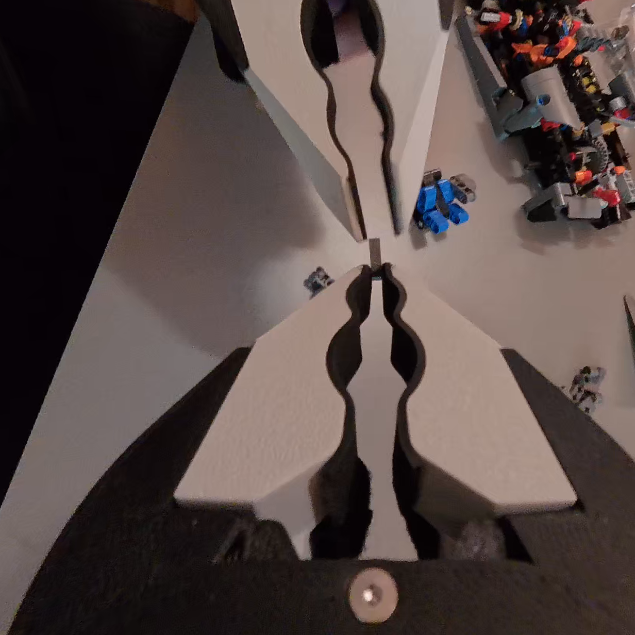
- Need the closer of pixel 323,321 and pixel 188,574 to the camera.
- Pixel 188,574.
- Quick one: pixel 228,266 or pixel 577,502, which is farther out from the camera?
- Pixel 228,266.
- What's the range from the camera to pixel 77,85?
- 29.4 cm.
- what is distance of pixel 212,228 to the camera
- 22.0 cm.
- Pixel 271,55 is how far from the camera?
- 13.0 cm.
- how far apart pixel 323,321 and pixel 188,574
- 6.0 cm.
